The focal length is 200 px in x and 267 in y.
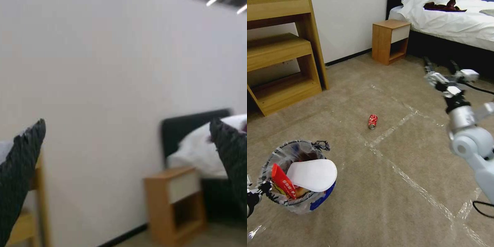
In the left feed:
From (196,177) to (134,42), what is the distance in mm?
1217

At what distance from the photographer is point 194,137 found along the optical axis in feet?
6.55

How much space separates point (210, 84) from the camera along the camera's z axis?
9.184ft

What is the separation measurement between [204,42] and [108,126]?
1747mm

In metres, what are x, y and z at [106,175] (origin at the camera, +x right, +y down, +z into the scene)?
(-0.162, 0.358, 1.873)

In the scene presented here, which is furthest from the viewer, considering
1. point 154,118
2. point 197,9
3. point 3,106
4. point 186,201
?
point 197,9

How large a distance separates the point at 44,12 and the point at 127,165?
129.2cm

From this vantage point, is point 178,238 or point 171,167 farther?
point 171,167

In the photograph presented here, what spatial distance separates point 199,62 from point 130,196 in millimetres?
1648

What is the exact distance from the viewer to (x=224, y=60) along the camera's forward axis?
304.3cm

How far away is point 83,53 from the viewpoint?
6.222 feet

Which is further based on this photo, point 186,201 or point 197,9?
point 197,9

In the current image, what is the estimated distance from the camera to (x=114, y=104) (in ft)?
6.61

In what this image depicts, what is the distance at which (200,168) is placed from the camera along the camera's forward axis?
179.5 centimetres

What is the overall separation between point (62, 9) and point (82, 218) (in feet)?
4.62

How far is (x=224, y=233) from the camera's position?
1.66 meters

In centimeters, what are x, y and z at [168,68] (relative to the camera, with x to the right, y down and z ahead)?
(52.9, -48.3, 243.5)

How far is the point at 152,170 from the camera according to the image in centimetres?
216.1

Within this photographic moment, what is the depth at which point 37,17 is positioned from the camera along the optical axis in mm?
1704

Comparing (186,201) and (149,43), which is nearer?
(186,201)

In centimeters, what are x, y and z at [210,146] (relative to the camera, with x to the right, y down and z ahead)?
(74.6, 14.8, 179.0)

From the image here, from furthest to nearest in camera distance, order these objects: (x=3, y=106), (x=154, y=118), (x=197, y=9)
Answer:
(x=197, y=9) → (x=154, y=118) → (x=3, y=106)

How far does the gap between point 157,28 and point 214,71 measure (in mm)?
1026
